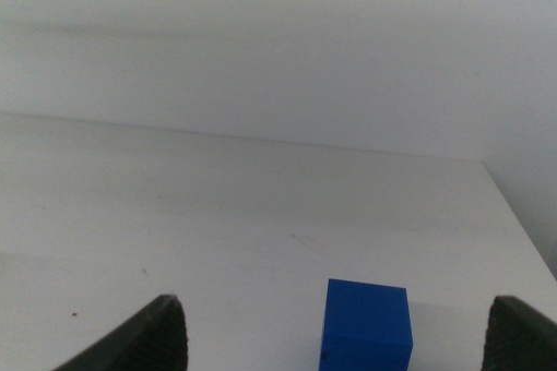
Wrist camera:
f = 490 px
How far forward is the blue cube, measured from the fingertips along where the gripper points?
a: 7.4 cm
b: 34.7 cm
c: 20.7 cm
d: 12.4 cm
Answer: d
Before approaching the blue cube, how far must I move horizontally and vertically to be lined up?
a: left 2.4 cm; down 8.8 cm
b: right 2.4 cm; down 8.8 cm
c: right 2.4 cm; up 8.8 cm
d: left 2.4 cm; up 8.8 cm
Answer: b
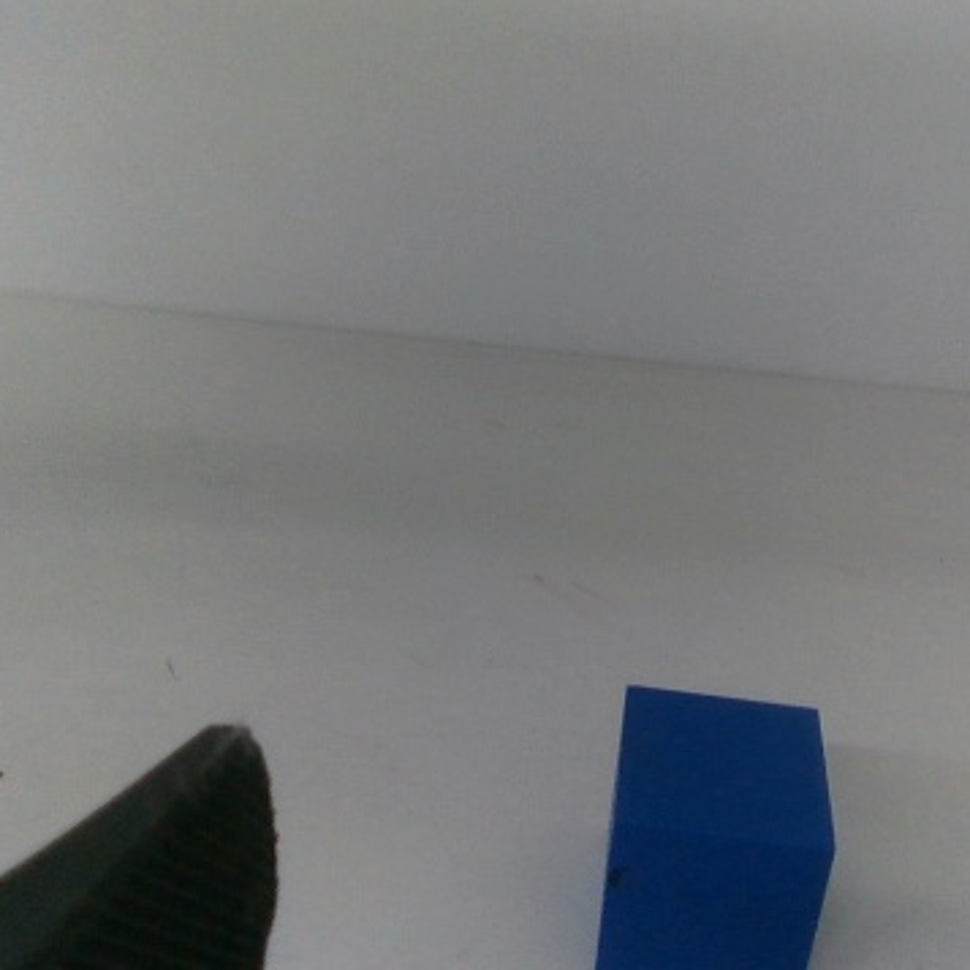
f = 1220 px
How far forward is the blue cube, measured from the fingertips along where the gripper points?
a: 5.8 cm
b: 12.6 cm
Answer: b
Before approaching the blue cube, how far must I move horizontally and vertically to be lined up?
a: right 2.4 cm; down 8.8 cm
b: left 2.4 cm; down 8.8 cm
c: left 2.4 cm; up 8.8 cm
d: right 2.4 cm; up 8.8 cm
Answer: a
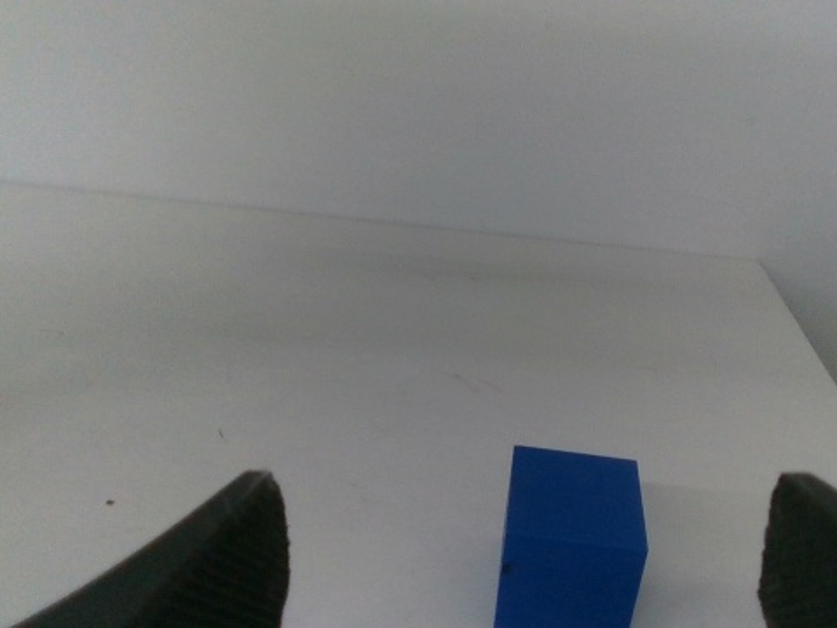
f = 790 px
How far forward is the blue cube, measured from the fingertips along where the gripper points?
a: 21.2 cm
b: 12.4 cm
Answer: b
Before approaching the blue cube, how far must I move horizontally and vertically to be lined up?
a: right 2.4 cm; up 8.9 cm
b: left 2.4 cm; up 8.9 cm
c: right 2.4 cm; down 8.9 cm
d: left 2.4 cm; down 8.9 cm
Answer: c
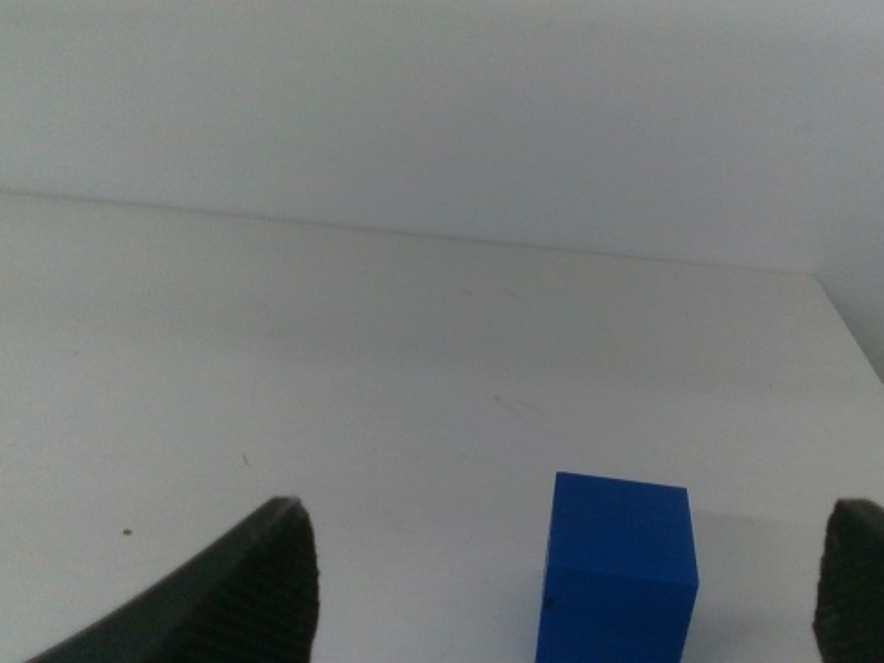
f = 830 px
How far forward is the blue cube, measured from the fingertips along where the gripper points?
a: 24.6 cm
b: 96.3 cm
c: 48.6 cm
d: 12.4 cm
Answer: d
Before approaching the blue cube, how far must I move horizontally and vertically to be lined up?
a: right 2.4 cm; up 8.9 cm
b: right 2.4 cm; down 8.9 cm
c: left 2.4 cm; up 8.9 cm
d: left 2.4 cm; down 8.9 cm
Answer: b
